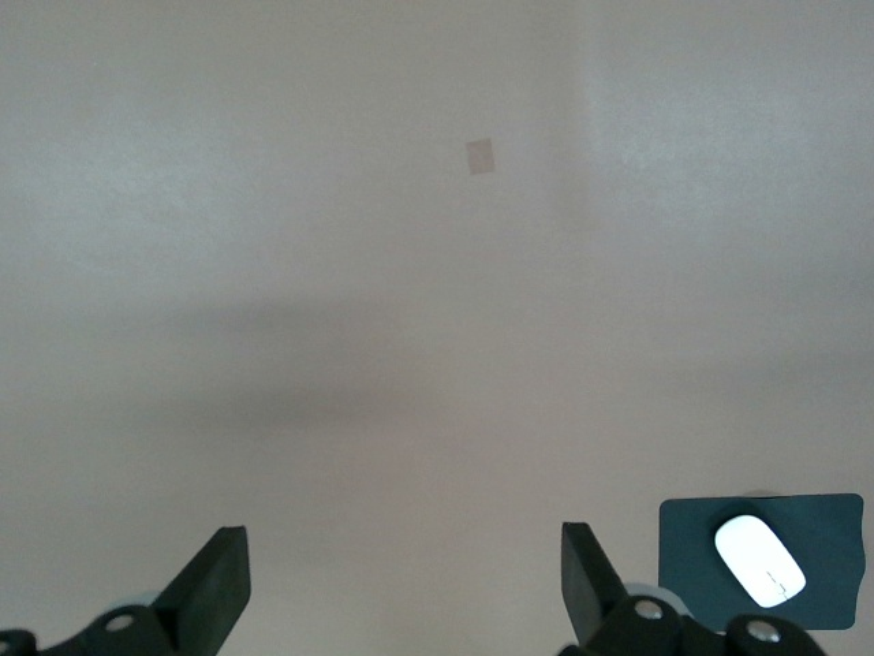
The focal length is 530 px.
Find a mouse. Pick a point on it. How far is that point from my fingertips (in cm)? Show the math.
Where the fingertips would meet: pixel (408, 534), depth: about 16.4 cm
Mouse: pixel (762, 566), depth: about 53.8 cm
Ahead = object depth - fingertip depth = 53.8 - 16.4 = 37.4 cm
Right of the fingertips: about 34.0 cm
Down from the fingertips: about 17.6 cm
Distance = sqrt(ahead^2 + right^2 + down^2) = sqrt(37.4^2 + 34.0^2 + 17.6^2) = 53.5 cm
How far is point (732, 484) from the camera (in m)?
0.543
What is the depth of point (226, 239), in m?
0.519
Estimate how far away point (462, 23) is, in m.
0.468
